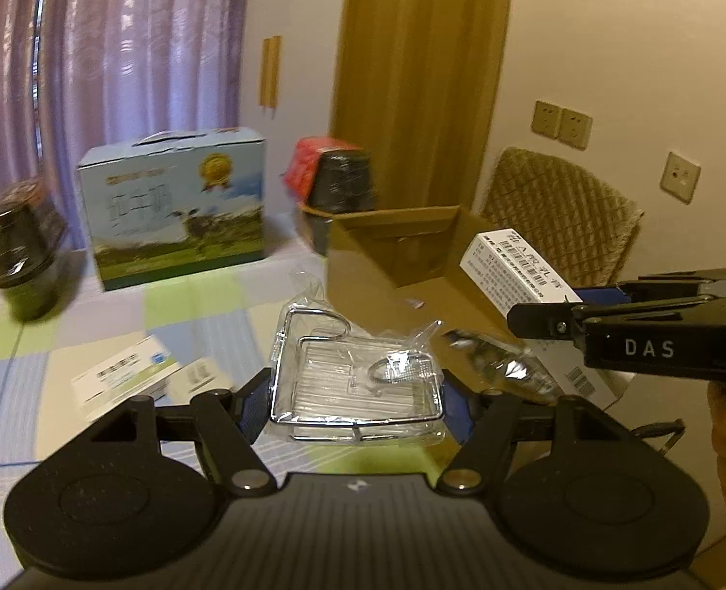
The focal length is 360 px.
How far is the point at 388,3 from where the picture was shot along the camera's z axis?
0.583 meters

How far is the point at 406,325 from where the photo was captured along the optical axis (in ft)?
1.061

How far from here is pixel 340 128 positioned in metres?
0.709

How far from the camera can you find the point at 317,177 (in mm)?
543

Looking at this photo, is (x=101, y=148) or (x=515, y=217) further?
(x=515, y=217)

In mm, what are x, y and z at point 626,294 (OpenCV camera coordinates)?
(153, 1, 170)

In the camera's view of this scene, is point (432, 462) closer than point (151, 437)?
No

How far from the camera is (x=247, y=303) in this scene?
49.2 cm

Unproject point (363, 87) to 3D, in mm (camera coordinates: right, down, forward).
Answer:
(2, -439, 678)

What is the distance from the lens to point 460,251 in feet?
1.822

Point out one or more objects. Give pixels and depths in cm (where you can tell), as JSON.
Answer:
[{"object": "checked tablecloth", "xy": [121, 319], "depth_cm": 42.1}, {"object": "bagged wire rack", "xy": [353, 372]}]

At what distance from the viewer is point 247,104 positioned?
3.747 feet

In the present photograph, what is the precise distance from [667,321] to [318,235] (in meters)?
0.539

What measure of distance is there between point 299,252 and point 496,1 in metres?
0.866

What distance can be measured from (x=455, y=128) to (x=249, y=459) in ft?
3.200

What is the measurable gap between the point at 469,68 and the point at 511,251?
82.9 cm

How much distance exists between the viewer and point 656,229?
1.992 ft

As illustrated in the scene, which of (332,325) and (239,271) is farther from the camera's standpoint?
(239,271)
